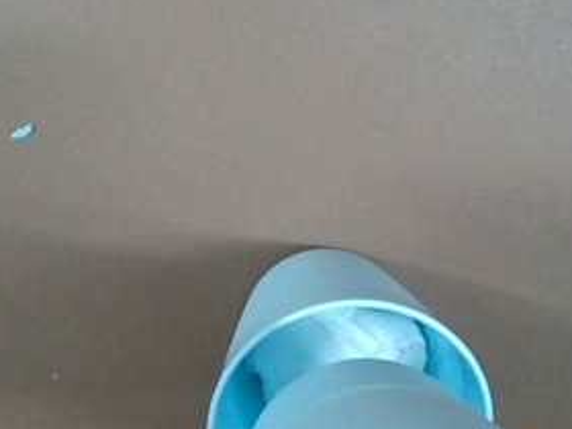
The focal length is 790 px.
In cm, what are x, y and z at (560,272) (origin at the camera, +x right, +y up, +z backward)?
(9.9, -2.1, -28.4)

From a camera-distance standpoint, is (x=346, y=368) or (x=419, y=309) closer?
(x=346, y=368)

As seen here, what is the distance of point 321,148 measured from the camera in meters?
0.270

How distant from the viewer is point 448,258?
11.06 inches

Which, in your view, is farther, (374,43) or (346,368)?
(374,43)

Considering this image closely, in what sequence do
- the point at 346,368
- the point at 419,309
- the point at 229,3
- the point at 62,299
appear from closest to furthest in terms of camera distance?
1. the point at 346,368
2. the point at 419,309
3. the point at 229,3
4. the point at 62,299

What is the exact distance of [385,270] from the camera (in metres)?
0.281

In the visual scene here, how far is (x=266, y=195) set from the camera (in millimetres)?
273

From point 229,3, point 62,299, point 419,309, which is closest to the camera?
point 419,309

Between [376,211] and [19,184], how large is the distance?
12.2 centimetres

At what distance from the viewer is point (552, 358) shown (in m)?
0.292

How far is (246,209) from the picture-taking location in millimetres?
274

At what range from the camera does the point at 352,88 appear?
0.266 meters

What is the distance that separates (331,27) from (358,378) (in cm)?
12.9

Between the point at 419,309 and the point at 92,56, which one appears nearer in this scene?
the point at 419,309

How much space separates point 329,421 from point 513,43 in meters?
0.162

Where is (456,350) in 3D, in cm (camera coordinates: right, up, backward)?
(5.4, -4.3, -24.9)

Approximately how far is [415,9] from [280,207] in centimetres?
7.8

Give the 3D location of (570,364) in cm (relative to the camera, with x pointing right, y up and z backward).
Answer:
(10.7, -5.7, -29.3)

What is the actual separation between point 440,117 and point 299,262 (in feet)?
0.222

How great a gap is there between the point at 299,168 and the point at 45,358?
11.5 cm

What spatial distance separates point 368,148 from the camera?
27.0 cm

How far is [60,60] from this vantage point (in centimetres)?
25.9
